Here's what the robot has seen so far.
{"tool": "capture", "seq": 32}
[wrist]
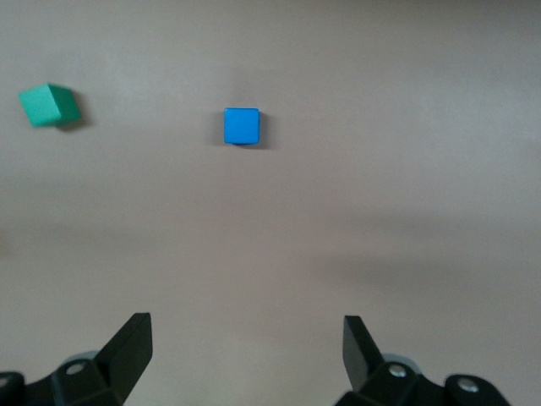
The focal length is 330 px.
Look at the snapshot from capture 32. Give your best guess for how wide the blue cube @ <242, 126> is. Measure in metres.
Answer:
Maybe 0.052 meters.
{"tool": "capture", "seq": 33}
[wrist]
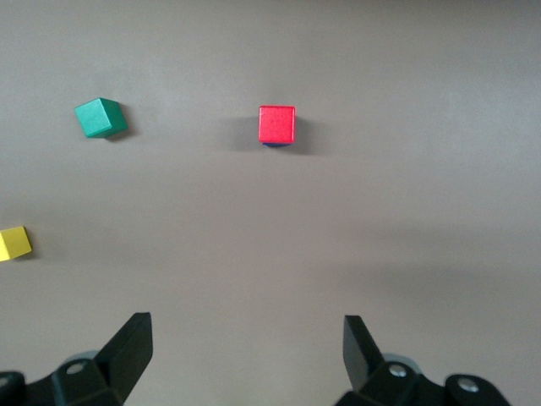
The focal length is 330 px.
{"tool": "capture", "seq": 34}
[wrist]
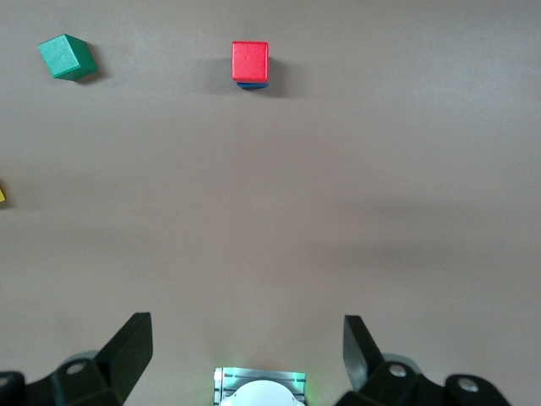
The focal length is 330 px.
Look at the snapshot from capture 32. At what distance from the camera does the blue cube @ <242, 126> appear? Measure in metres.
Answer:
0.466 meters, roughly.
